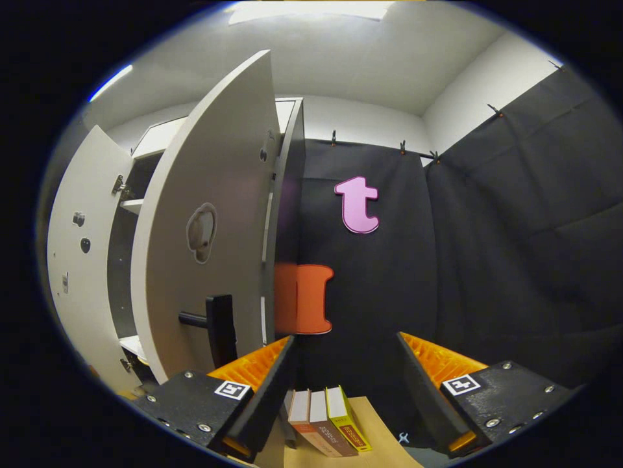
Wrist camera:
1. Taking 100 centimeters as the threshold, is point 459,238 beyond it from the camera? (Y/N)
N
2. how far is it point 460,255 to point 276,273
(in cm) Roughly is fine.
70 centimeters
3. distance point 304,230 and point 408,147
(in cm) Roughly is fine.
84 centimeters
